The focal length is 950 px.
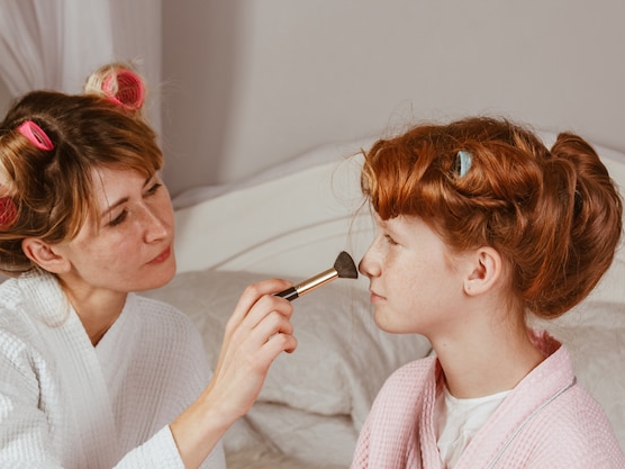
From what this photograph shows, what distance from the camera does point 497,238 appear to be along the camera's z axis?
1114 millimetres

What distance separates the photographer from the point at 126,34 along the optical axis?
208cm

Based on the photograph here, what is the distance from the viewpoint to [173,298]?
7.14 ft

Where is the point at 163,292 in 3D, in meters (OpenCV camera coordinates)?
(-0.35, 0.14, 2.21)

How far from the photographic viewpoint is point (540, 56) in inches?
86.5

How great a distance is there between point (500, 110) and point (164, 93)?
846 mm

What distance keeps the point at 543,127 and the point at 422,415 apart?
114 cm

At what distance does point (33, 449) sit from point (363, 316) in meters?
0.99

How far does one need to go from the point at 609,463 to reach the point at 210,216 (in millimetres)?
1521

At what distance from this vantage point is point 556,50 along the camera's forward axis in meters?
2.18

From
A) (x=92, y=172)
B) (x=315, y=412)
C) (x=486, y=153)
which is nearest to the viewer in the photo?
(x=486, y=153)

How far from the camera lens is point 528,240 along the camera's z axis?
110 centimetres

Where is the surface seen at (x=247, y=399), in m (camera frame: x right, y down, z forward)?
(-0.08, 0.21, 1.21)

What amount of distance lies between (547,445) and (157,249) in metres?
0.62

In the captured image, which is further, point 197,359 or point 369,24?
point 369,24

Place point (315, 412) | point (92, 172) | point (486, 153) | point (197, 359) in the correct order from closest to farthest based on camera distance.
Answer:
1. point (486, 153)
2. point (92, 172)
3. point (197, 359)
4. point (315, 412)

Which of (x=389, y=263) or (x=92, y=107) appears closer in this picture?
(x=389, y=263)

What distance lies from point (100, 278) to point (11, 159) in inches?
8.6

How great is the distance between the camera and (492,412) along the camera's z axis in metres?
1.18

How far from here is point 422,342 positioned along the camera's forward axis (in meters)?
2.12

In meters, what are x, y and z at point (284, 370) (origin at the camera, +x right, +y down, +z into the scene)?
(-0.06, 0.29, 2.03)

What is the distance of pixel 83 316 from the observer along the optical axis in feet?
4.89
